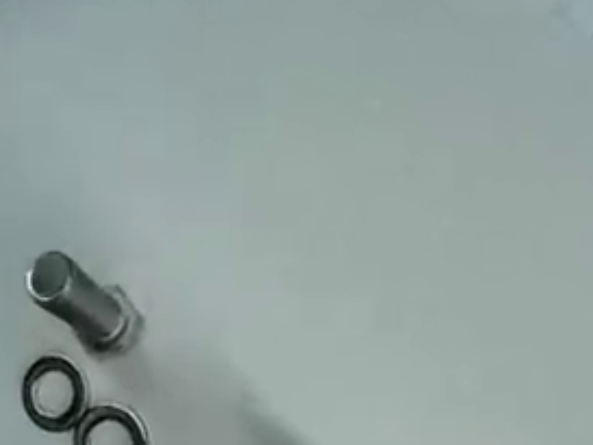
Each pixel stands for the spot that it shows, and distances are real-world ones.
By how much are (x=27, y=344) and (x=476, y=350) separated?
216 mm

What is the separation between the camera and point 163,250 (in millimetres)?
212

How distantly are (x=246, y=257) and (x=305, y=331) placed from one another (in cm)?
4.4

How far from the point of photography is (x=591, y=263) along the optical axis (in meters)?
0.223

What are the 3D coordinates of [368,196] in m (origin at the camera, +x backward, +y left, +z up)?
(-0.231, -0.036, 0.014)

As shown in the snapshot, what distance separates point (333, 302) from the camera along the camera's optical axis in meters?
0.205

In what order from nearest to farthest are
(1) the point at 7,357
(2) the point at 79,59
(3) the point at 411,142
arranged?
(1) the point at 7,357, (3) the point at 411,142, (2) the point at 79,59

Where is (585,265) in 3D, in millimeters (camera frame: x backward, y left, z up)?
(-222, -163, -18)

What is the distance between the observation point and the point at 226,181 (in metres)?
0.231

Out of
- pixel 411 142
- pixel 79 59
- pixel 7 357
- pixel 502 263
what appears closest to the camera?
pixel 7 357

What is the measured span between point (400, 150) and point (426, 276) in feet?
0.239

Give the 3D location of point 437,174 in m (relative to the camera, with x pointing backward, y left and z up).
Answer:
(-0.240, -0.075, 0.027)

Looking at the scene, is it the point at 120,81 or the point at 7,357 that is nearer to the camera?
the point at 7,357

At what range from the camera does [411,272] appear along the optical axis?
21.4 cm

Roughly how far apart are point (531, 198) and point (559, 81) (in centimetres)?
12.0

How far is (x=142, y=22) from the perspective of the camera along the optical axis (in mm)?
287

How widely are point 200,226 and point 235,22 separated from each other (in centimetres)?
15.3

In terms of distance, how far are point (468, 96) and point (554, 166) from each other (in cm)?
6.9

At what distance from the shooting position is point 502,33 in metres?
0.305

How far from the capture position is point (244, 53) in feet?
0.896

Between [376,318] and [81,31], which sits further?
[81,31]

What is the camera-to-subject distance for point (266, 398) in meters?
0.184
